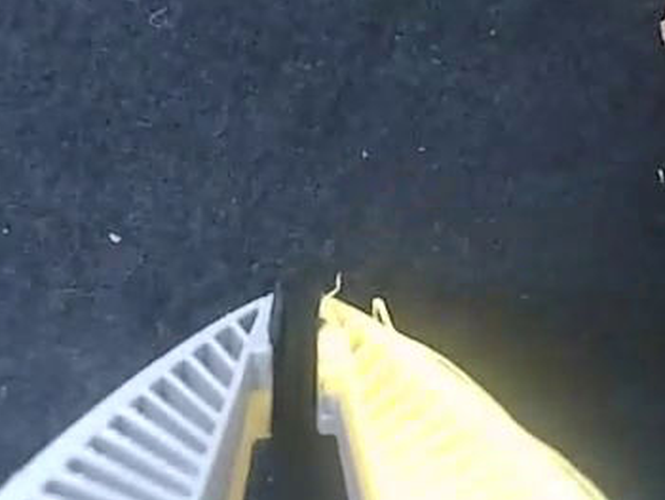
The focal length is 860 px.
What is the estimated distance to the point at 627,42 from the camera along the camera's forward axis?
13.4 centimetres

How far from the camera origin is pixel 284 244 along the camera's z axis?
134mm

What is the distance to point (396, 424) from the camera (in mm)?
103

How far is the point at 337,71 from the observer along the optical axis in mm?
134

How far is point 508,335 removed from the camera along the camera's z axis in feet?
0.44

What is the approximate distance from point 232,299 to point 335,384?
29 millimetres

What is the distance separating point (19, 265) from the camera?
0.441 ft

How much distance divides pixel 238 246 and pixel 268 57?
0.097ft

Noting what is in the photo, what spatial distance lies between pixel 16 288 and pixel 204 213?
0.099 feet

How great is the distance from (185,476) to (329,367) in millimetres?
26

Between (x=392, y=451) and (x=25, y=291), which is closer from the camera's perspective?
(x=392, y=451)

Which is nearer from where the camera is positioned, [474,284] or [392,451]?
[392,451]

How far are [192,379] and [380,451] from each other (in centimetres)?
2.7

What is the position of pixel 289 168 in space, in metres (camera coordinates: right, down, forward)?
(-0.007, -0.013, 0.134)

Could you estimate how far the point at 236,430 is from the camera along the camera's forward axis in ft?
0.35

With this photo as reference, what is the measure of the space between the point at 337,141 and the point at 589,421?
2.30 inches

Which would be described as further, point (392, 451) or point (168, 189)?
point (168, 189)

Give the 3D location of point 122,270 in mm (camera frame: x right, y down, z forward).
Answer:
(-32, 3, 134)

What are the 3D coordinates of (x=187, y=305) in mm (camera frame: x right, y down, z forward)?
(-22, 8, 134)

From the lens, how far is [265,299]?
0.417 feet

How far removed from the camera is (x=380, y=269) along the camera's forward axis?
0.441ft
